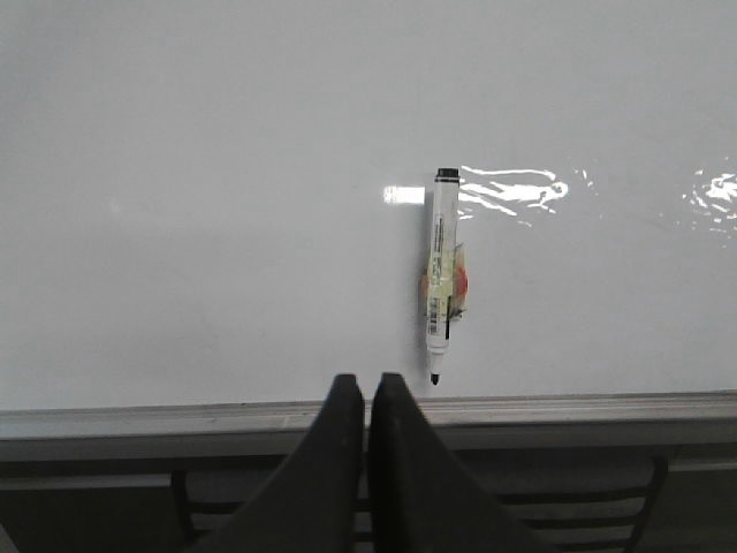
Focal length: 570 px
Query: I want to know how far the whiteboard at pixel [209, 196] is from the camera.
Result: approx. 362 millimeters
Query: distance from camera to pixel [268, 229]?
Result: approx. 364 millimeters
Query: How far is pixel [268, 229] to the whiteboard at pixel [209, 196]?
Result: approx. 43 millimeters
